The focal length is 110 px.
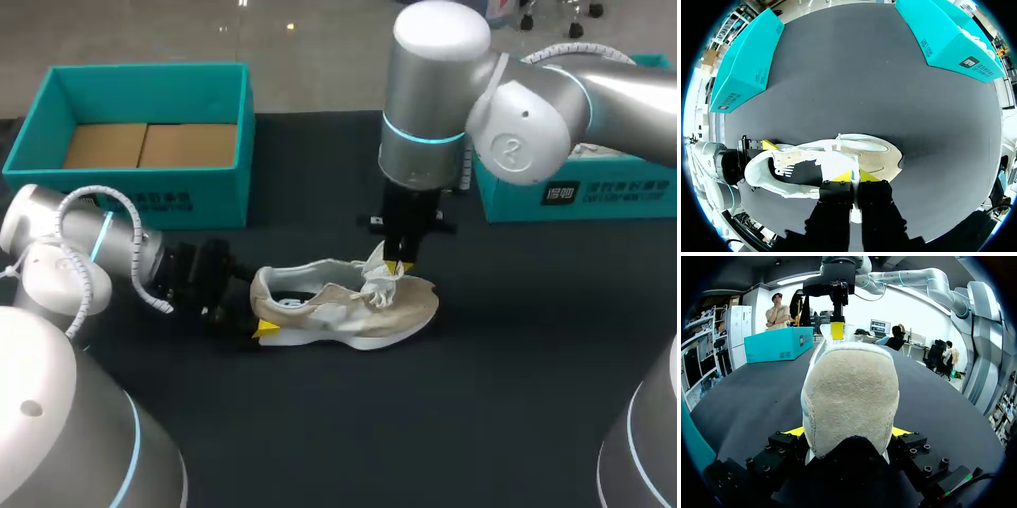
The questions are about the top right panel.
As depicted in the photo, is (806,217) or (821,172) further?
(806,217)

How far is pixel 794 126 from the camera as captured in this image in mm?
215

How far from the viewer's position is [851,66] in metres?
0.204

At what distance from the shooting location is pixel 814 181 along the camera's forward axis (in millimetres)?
189

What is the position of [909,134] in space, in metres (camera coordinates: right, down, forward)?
(0.105, 0.010, 0.200)

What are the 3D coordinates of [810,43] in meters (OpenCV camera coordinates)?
(-0.122, -0.227, 0.209)

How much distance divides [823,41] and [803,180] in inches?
12.80

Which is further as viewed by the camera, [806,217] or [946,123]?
[806,217]

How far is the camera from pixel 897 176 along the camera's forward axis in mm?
204

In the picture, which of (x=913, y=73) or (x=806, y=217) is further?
(x=806, y=217)

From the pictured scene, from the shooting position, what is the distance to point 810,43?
20.9 centimetres

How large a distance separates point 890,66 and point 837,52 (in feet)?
0.403

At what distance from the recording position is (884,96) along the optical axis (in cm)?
20.2

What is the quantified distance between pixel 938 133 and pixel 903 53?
198mm

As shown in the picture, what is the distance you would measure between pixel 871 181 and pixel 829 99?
172mm

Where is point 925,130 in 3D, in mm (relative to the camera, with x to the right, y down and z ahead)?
(145, 2, 197)

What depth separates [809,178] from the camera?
0.188m

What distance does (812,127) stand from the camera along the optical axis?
212mm

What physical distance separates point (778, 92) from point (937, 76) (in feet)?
1.306

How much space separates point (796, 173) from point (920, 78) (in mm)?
327

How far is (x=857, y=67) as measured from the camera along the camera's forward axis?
0.203 meters
